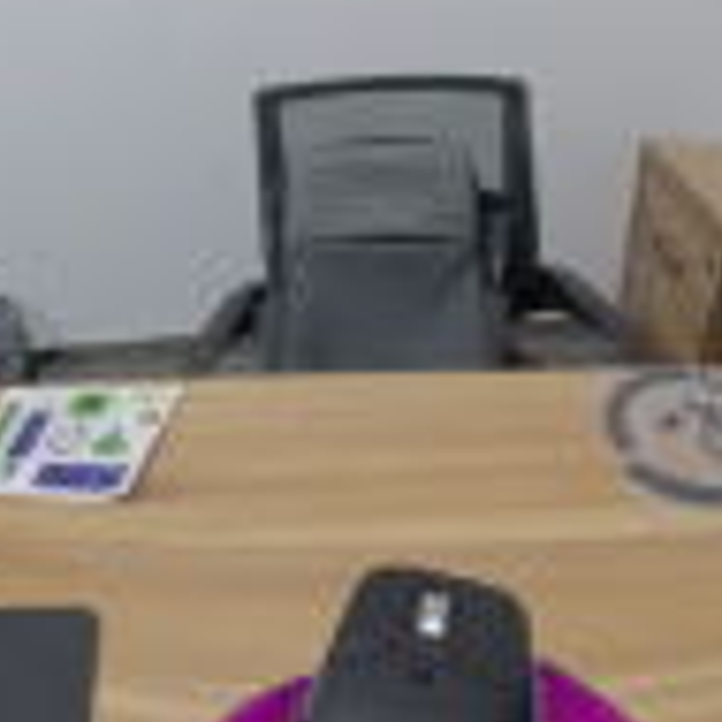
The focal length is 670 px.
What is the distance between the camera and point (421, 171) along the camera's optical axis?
2.929 feet

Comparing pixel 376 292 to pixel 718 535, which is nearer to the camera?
pixel 718 535

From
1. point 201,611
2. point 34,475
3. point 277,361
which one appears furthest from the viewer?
point 277,361

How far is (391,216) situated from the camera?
0.907m

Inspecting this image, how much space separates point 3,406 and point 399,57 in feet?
4.016

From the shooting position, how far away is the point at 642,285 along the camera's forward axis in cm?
122.0

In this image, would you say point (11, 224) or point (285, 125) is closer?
point (285, 125)

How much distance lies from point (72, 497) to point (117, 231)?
1.400 metres

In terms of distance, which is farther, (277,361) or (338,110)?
(338,110)

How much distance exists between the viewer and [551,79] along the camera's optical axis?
4.789 ft

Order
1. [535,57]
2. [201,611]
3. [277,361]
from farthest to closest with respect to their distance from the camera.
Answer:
[535,57] → [277,361] → [201,611]

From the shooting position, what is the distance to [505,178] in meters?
0.992

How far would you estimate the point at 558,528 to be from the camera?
0.436 metres

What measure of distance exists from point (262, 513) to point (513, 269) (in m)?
0.663

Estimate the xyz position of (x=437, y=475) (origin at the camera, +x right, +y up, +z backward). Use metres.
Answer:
(0.056, -0.084, -0.488)

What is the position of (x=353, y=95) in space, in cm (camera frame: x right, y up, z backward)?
(-2.0, 41.8, -98.7)

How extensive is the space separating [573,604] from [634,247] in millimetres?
1058

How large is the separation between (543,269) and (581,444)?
59.2 centimetres

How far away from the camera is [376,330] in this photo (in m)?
0.912

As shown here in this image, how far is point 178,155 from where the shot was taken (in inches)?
63.36

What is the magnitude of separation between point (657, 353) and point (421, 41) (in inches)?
34.97

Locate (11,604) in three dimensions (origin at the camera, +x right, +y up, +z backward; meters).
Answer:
(-0.257, -0.165, -0.407)

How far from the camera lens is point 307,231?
0.906m
